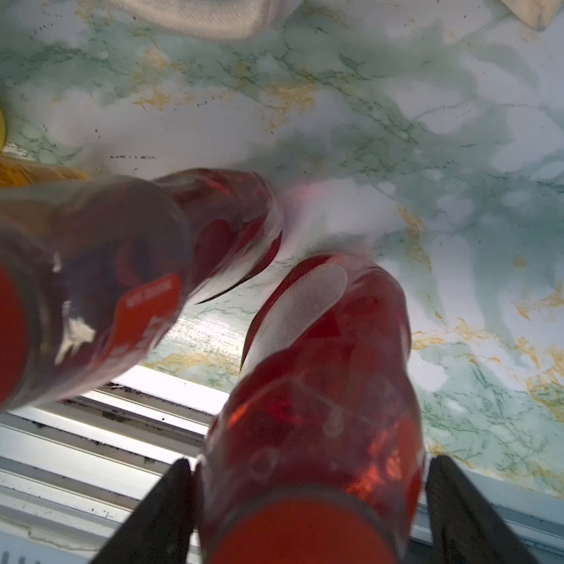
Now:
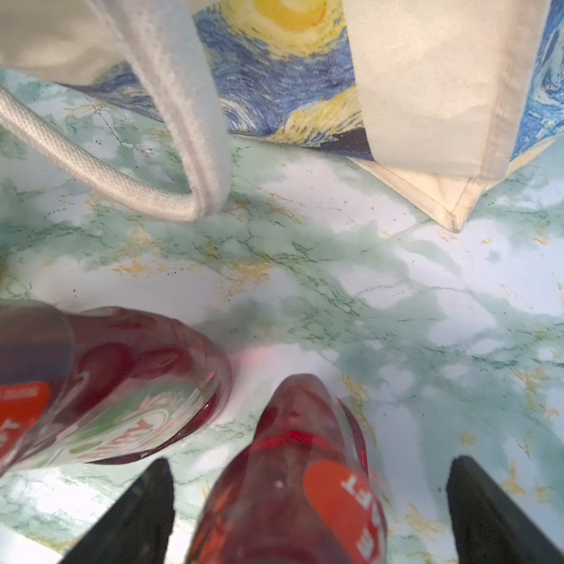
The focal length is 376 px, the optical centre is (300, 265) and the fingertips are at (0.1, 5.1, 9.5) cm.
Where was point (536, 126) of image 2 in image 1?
out of view
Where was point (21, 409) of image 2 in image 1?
[161, 303]
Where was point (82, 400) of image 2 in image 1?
[200, 280]
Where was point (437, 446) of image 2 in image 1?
[489, 270]
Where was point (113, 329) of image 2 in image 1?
[201, 199]
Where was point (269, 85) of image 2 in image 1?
out of view
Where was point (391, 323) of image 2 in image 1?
[452, 149]
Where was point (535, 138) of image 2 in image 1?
out of view
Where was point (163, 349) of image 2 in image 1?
[251, 212]
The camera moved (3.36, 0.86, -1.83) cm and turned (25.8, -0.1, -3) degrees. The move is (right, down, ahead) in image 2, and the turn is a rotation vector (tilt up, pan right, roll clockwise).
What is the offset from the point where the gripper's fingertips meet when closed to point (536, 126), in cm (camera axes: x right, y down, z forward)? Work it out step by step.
Same point in image 1: out of view, so can't triangulate
Depth ≈ 20.9 cm
Right of the camera ≈ 13.1 cm
Down from the camera ≈ -7.2 cm
From the fingertips = (right, down, depth) − fingertips = (13.1, -7.2, 20.9) − (0.1, 5.1, 9.5) = (13.0, -12.3, 11.4) cm
Between the fingers? no
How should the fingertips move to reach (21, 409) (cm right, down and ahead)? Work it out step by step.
Same point in image 1: (161, 303)
Lens distortion: small
Corrected for the turn = (161, 303) rotated by (-25.8, 0.1, 3) degrees = (132, 486)
Disparity in x = 132 − 21 = 111 px
Pixels from centre = 132 − 300 = -168 px
Depth = (focal length × move right − pixels from centre × move ahead) ÷ disparity = (376 × 3.36 − (-168) × (-1.83)) ÷ 111 = (1263.36 − 307.44) ÷ 111 = 955.92 ÷ 111 = 8.6 cm
Right of the camera ≈ -6.4 cm
Down from the camera ≈ 3.1 cm
From the fingertips = (right, down, depth) − fingertips = (-6.4, 3.1, 8.6) − (0.1, 5.1, 9.5) = (-6.5, -2.0, -0.9) cm
Between the fingers? no
